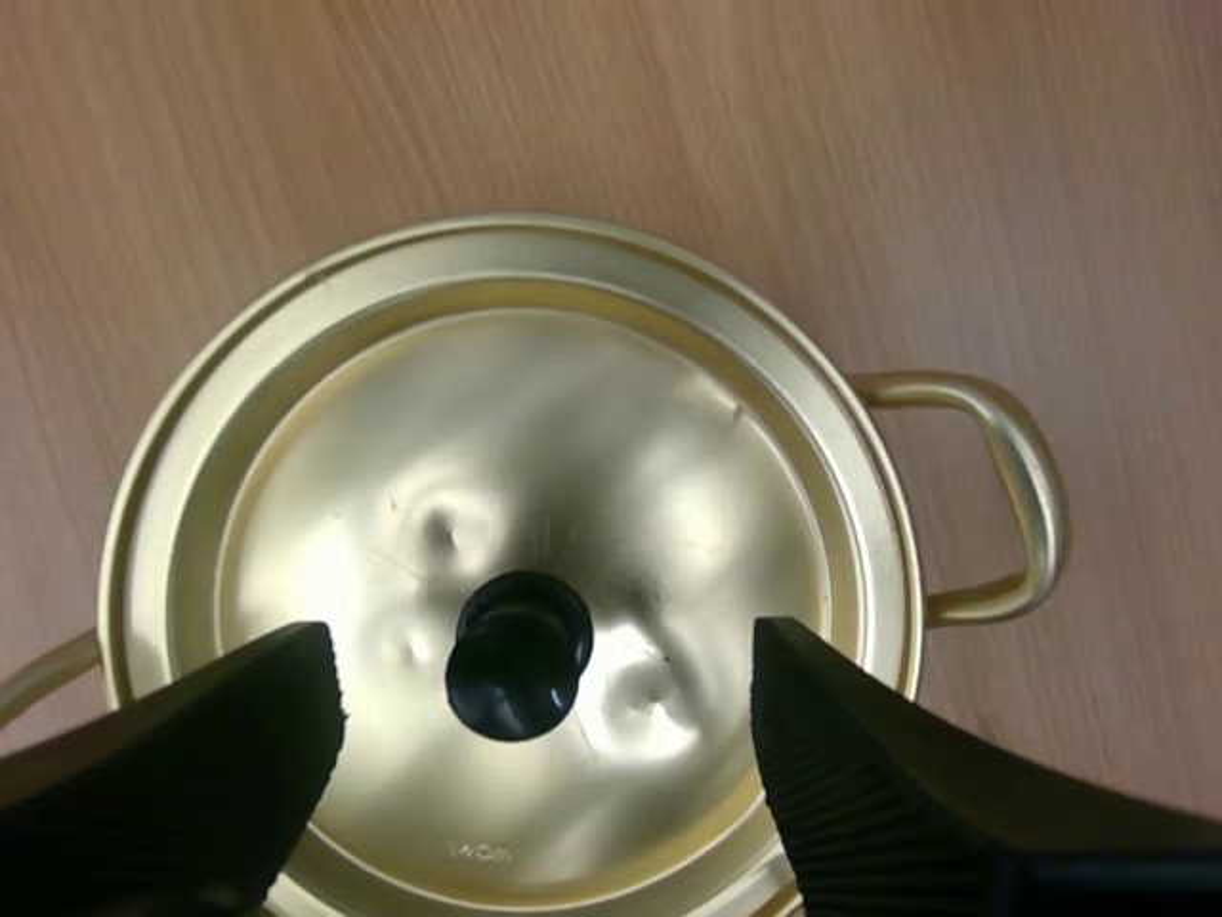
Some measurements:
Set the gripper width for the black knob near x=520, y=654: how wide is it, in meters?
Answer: 0.024 m.
